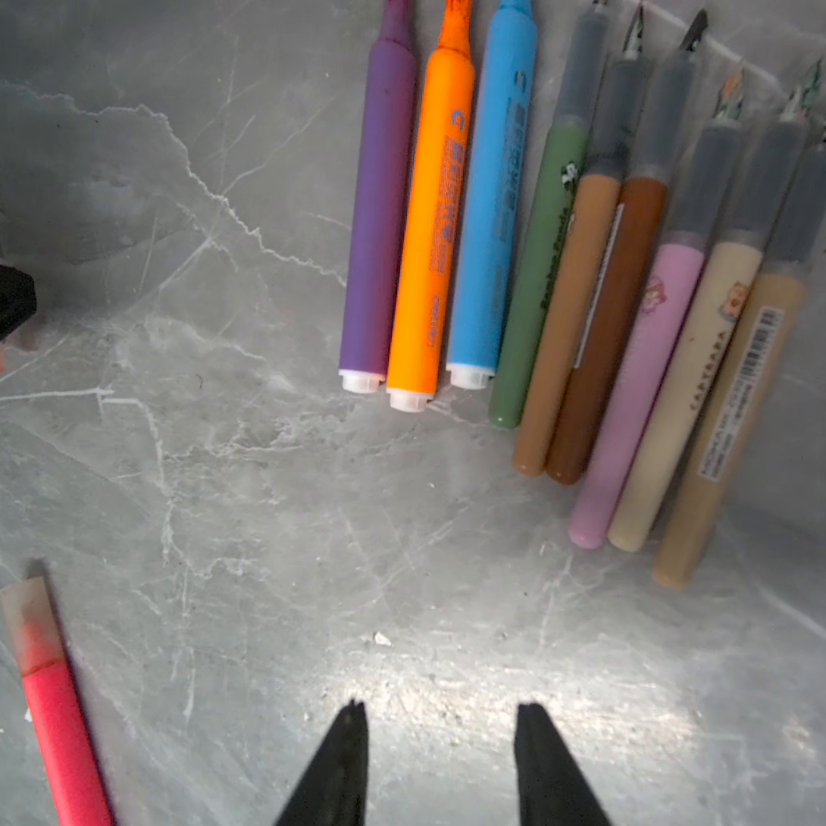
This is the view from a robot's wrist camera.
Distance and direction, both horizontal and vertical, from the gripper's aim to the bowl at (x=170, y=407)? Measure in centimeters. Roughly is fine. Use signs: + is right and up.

bowl not found

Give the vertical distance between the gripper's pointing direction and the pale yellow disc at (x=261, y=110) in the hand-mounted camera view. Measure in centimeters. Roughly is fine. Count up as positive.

pale yellow disc not visible

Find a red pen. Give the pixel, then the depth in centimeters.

(x=61, y=739), 21 cm

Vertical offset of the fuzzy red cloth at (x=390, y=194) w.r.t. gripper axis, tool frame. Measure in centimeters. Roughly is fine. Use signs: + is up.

not in this picture

